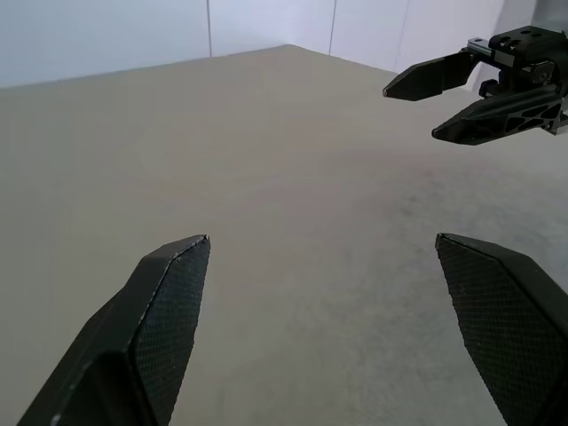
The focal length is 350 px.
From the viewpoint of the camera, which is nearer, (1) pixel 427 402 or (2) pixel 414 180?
(1) pixel 427 402

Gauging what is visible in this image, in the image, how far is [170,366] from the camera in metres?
0.072

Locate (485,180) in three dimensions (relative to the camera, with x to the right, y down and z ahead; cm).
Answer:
(18.8, -3.3, 32.6)

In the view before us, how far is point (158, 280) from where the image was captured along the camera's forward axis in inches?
2.73

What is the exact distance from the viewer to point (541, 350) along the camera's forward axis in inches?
2.45

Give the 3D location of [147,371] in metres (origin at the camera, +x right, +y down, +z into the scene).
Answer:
(-0.024, 0.028, 0.062)

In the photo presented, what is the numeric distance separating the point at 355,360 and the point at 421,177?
0.208 meters

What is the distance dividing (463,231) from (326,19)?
717mm

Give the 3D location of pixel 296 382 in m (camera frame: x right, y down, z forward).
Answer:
(0.006, 0.077, 0.162)

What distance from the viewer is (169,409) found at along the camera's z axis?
7.0 cm

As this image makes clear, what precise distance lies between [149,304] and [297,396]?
11.7cm

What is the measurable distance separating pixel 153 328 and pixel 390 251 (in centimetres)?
20.0

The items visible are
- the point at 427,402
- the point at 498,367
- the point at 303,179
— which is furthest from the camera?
the point at 303,179

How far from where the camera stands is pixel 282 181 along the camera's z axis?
305 millimetres

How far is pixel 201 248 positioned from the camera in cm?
9.5

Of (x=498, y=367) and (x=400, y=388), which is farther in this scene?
(x=400, y=388)

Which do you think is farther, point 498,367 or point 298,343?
point 298,343

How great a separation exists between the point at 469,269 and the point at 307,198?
204 millimetres

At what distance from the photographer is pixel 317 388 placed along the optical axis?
0.160 meters

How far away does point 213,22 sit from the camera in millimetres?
663

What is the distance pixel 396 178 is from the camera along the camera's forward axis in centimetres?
32.0

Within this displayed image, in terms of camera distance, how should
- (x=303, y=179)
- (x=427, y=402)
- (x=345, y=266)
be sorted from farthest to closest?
(x=303, y=179)
(x=345, y=266)
(x=427, y=402)

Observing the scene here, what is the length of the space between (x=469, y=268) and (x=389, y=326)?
11.4cm
